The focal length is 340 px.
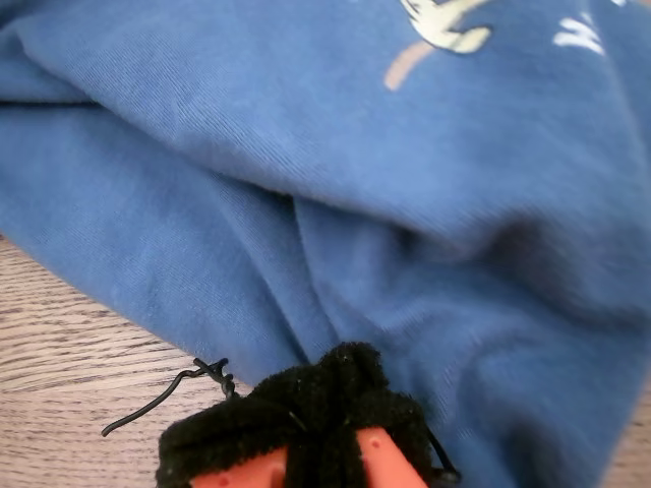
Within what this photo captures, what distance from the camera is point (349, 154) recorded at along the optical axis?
0.09 meters

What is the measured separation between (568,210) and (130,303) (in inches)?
5.13

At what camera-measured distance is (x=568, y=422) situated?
0.09m

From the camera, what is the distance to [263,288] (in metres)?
0.12

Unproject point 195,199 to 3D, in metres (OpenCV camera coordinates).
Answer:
(-0.036, -0.015, 0.123)

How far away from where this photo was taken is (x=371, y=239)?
10.4cm

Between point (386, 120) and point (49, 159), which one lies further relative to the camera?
point (49, 159)

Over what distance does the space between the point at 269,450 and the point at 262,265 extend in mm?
54

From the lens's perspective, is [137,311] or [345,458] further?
[137,311]

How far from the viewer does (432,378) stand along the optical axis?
0.10m

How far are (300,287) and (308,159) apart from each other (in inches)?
1.63

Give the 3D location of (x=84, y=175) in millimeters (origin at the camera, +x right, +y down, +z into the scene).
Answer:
(-80, -26, 131)

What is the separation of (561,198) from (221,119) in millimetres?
90

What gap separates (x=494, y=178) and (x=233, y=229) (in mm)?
79

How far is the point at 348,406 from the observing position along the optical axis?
0.09 meters

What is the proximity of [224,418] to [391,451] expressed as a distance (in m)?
0.04

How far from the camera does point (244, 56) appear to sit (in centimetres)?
10.1

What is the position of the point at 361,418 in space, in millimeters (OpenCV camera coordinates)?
(15, 41, 81)

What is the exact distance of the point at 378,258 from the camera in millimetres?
104

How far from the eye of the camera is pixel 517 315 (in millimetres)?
97
